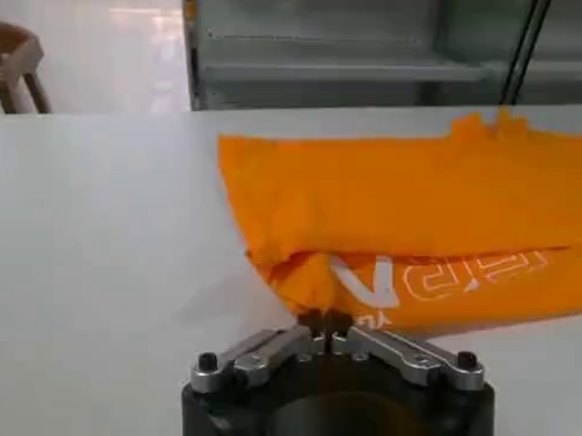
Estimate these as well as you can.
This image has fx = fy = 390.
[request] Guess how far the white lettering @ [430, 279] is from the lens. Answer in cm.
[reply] 28.3 centimeters
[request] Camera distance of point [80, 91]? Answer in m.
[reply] 1.579 meters
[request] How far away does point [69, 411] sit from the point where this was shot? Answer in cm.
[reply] 19.3 centimeters
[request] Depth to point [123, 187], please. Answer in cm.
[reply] 37.7 centimeters
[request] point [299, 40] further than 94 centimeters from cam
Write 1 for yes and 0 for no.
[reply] 1
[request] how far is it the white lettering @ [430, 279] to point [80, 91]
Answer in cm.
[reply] 169.3 centimeters
